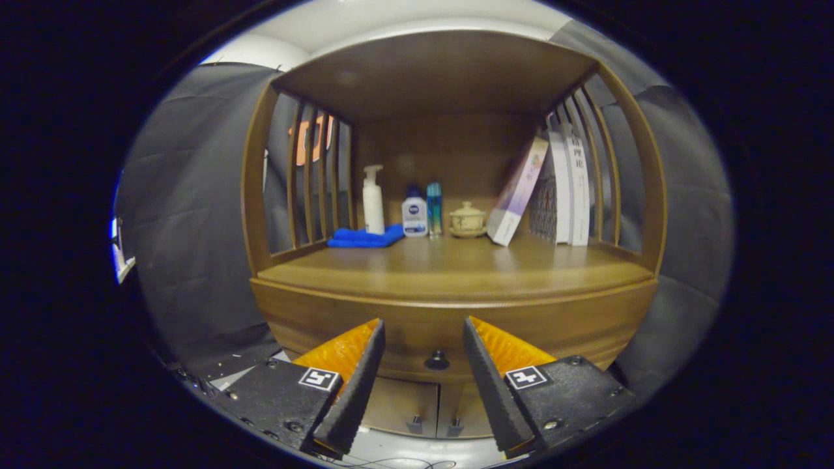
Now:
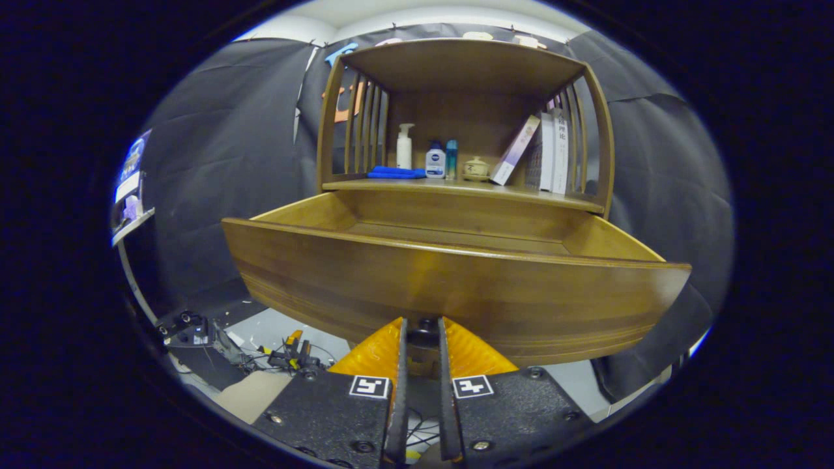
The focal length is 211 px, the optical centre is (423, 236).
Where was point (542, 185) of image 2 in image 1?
[559, 237]
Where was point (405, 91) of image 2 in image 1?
[370, 120]
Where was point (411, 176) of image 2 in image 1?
[383, 244]
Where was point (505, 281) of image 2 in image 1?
moved
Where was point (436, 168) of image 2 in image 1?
[416, 224]
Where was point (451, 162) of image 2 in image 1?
[434, 213]
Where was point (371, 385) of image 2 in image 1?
on the gripper
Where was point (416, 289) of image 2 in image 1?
moved
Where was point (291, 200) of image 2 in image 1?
hidden
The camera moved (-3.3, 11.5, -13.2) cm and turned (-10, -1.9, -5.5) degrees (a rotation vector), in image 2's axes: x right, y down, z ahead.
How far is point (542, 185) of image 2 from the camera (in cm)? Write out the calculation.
In image 1: (559, 237)
Lens distortion: too large to triangulate
Depth by eye ~ 44.7 cm
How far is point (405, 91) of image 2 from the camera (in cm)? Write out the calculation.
In image 1: (370, 120)
Lens distortion: too large to triangulate
Depth by eye ~ 54.1 cm
